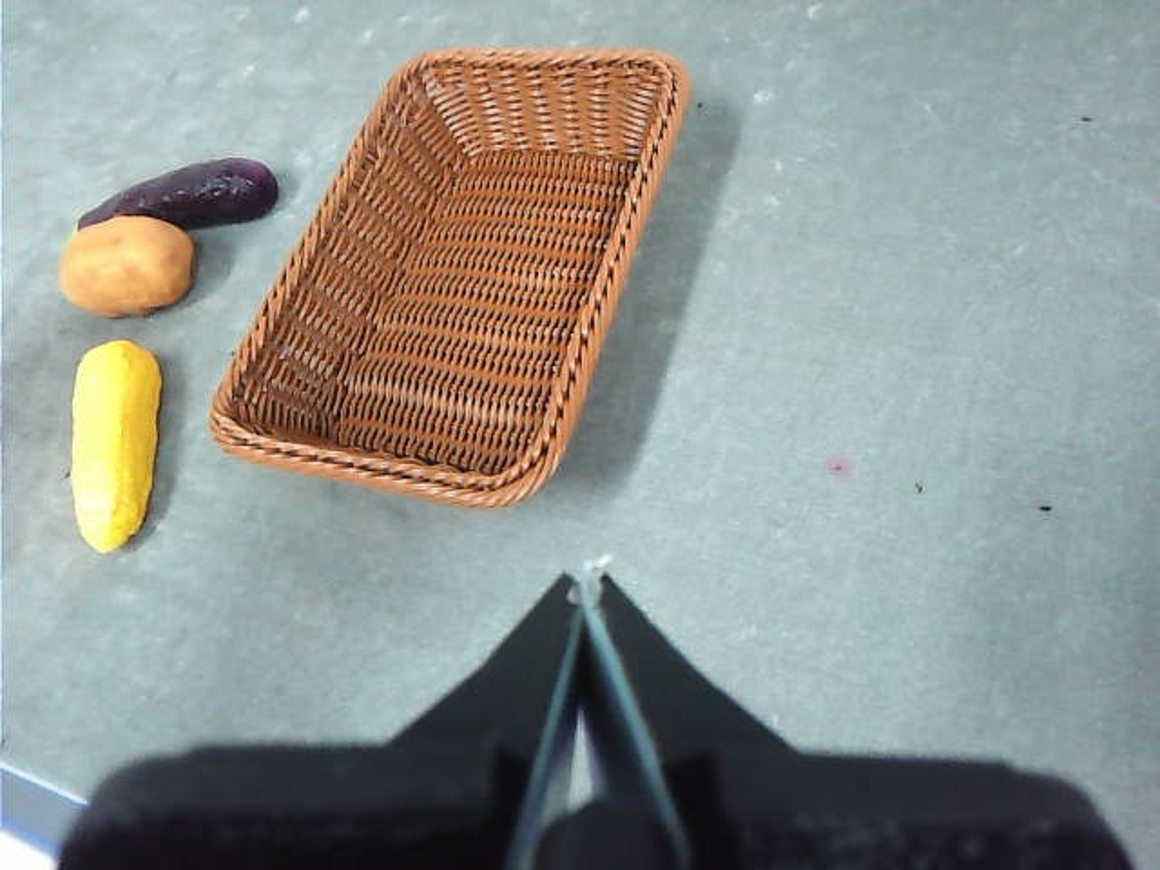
- range to the corn @ (115, 446) (millimeters): 456
- the corn @ (115, 446) end-to-end length (millimeters): 126
